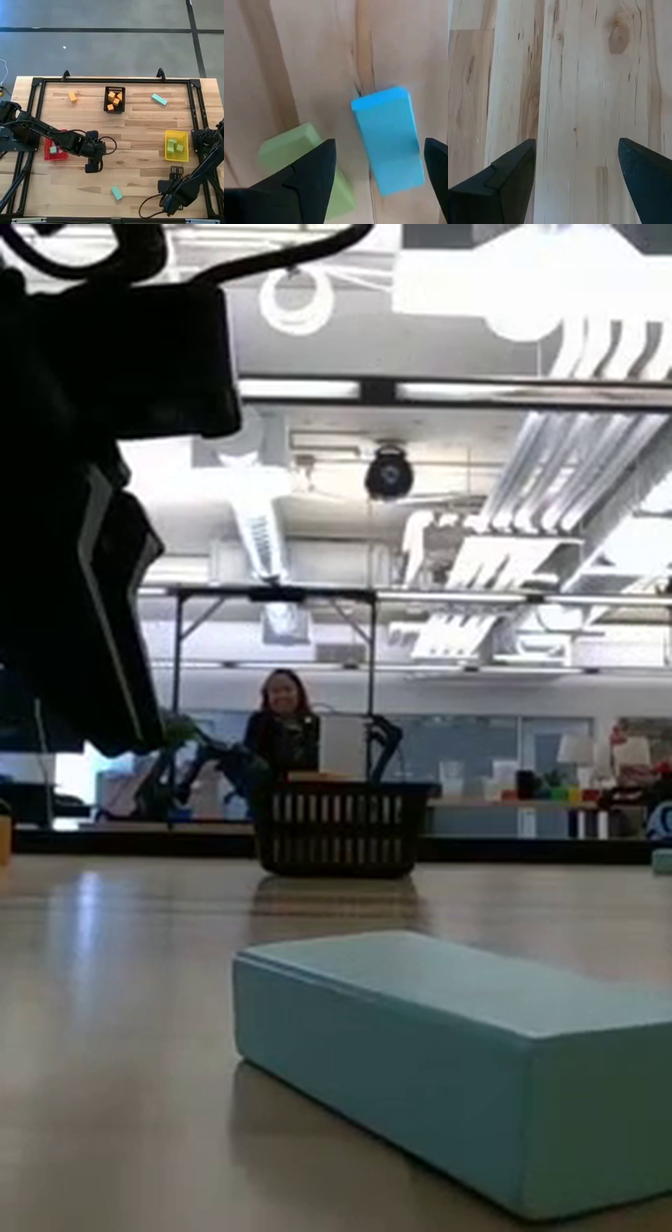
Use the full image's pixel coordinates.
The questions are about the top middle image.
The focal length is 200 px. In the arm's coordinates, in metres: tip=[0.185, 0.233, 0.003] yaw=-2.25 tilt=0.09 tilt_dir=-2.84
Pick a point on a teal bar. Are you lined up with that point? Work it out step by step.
Teal bar: at (390, 140)
Going straight down, the gripper lands at: (382, 143)
Offset right in the image ≈ 0.004 m
Offset up in the image ≈ 0.001 m
Image right, in the arm's axes = (cos(yaw), sin(yaw)) = (cos(-2.25), sin(-2.25)) = (-0.628, -0.778)
Image up, in the arm's axes = (-sin(yaw), cos(yaw)) = (0.778, -0.628)
Move = offset right · image right + offset up · image up = 0.004 · (-0.628, -0.778) + 0.001 · (0.778, -0.628) = (-0.002, -0.004) m
New position = tip + move = (0.185, 0.233) + (-0.002, -0.004) = (0.183, 0.229) m
Length of the move = √((-0.002)² + (-0.004)²) = 0.004 m
Lined up (within 0.02 m)? 0.004 < 0.02, so yes
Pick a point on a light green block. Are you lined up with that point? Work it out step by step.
Light green block: at (292, 148)
Going straight down, the gripper lands at: (382, 143)
Offset right in the image ≈ -0.048 m
Offset up in the image ≈ -0.001 m
Image right, in the arm's axes = (cos(yaw), sin(yaw)) = (cos(-2.25), sin(-2.25)) = (-0.628, -0.778)
Image up, in the arm's axes = (-sin(yaw), cos(yaw)) = (0.778, -0.628)
Move = offset right · image right + offset up · image up = -0.048 · (-0.628, -0.778) + (-0.001) · (0.778, -0.628) = (0.029, 0.038) m
New position = tip + move = (0.185, 0.233) + (0.029, 0.038) = (0.214, 0.271) m
Length of the move = √(0.029² + 0.038²) = 0.048 m
Lined up (within 0.02 m)? 0.048 ≥ 0.02, so no
